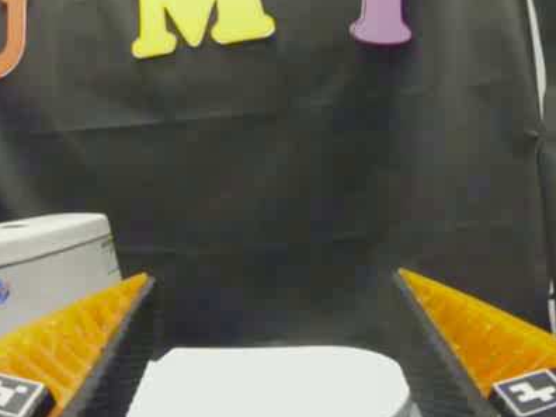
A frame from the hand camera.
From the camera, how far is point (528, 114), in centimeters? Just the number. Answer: 90.1
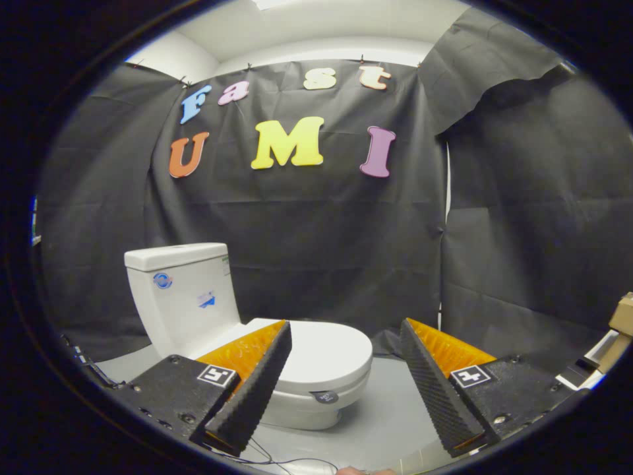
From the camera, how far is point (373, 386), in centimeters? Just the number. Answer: 72.6
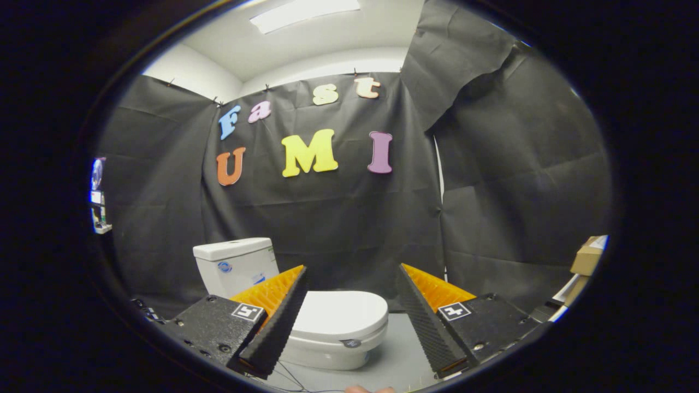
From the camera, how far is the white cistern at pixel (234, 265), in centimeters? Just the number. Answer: 45.7
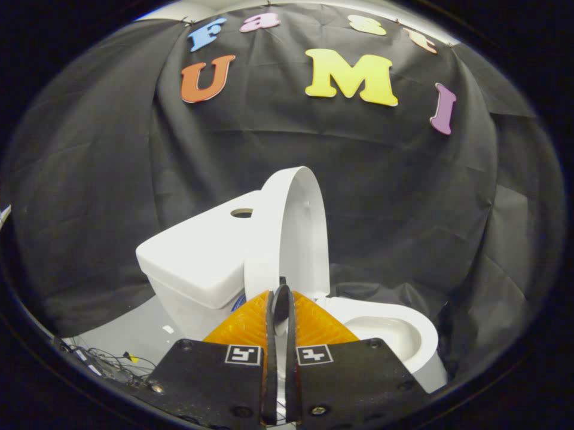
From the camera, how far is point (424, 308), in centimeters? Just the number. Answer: 87.7
